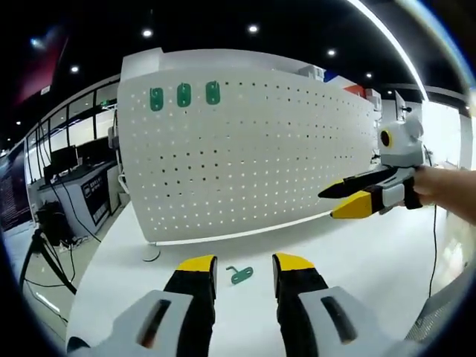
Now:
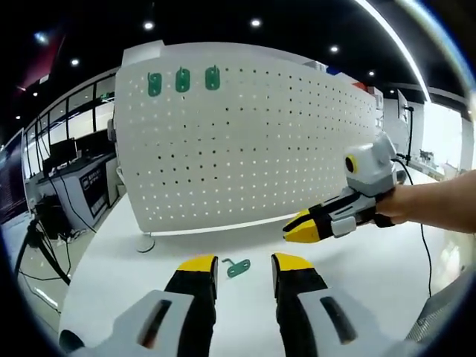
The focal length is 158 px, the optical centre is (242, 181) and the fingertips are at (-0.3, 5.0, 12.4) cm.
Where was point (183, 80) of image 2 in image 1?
[184, 95]
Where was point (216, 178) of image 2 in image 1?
[218, 189]
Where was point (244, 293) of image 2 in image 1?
[247, 299]
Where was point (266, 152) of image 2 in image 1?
[266, 163]
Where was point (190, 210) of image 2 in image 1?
[194, 220]
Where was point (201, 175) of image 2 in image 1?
[204, 187]
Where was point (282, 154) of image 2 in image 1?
[282, 165]
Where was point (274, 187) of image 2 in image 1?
[275, 197]
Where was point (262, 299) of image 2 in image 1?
[263, 303]
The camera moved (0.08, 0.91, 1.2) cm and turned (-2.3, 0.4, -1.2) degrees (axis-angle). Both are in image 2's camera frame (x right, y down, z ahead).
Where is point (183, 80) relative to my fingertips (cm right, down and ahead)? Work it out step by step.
In image 1: (184, 95)
Lens distortion: too large to triangulate
Depth: about 21.7 cm
Right of the camera: about -10.2 cm
Down from the camera: about -17.5 cm
Offset = (right, down, depth) - fingertips = (-10.2, -17.5, 21.7) - (-0.3, 5.0, 12.4) = (-9.9, -22.5, 9.3) cm
Between the fingers? no
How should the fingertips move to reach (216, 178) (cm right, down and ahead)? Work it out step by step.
In image 1: (218, 189)
Lens distortion: small
Without the rotation = (218, 189) rotated by (2.3, -0.4, 1.2) degrees = (217, 182)
Parallax in y = 182 - 178 = 4 px, too small to triangulate
Depth: about 30.2 cm
Right of the camera = (x - centre x) * depth / focal length = (216 - 242) * 30.2 / 158 = -5.0 cm
Down from the camera = (y - centre y) * depth / focal length = (178 - 181) * 30.2 / 158 = -0.6 cm
Offset = (right, down, depth) - fingertips = (-5.0, -0.6, 30.2) - (-0.3, 5.0, 12.4) = (-4.7, -5.6, 17.8) cm
Between the fingers? no
